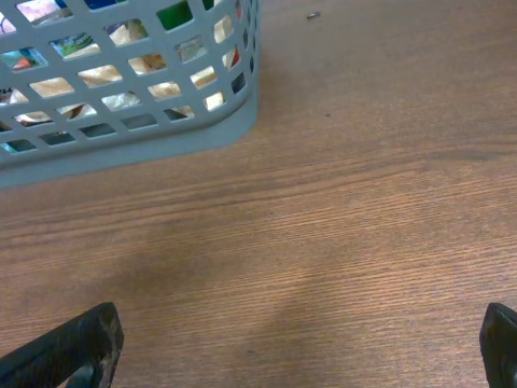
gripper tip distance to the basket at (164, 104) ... 9.0 in.
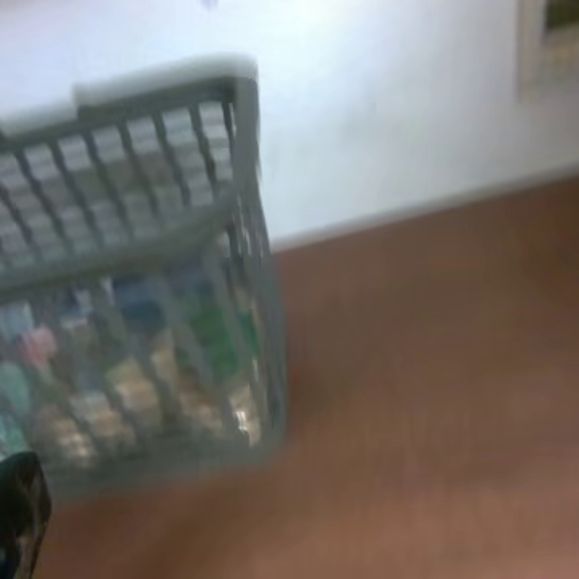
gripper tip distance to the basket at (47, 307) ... 11.7 in.
